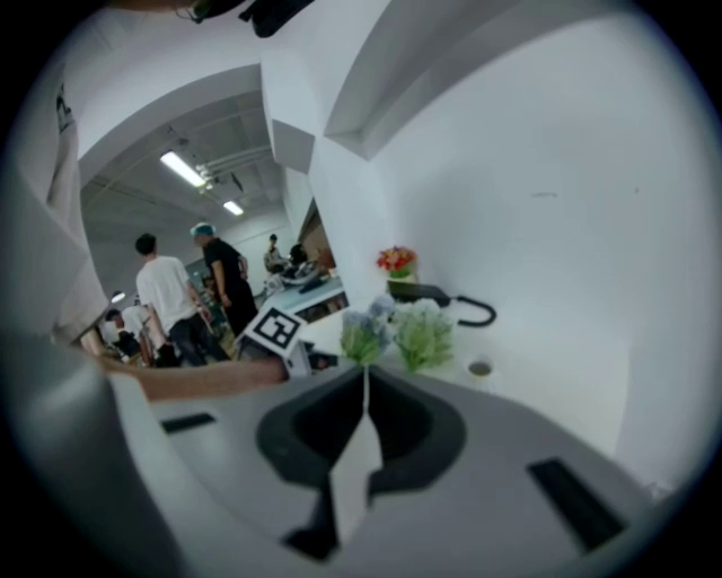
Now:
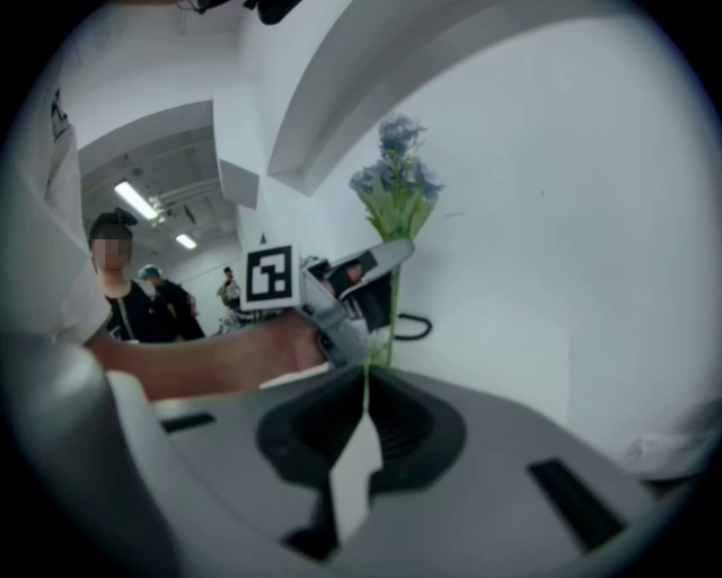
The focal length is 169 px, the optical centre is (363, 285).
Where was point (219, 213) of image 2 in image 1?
[266, 182]
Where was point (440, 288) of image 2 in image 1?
[509, 273]
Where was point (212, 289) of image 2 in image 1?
[258, 254]
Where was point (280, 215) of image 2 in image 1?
[336, 178]
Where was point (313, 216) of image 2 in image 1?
[370, 182]
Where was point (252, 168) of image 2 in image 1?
[307, 129]
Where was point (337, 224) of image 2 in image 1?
[398, 191]
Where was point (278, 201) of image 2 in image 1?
[334, 164]
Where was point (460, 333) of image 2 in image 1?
[520, 325]
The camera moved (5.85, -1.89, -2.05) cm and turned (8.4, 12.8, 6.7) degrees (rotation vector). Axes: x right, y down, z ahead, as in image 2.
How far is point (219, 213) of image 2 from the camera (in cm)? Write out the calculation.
Same point in image 1: (266, 182)
Lens distortion: too large to triangulate
Depth by eye ≈ 335.4 cm
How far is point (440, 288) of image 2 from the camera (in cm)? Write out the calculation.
Same point in image 1: (509, 273)
Lens distortion: too large to triangulate
Depth by eye ≈ 41.5 cm
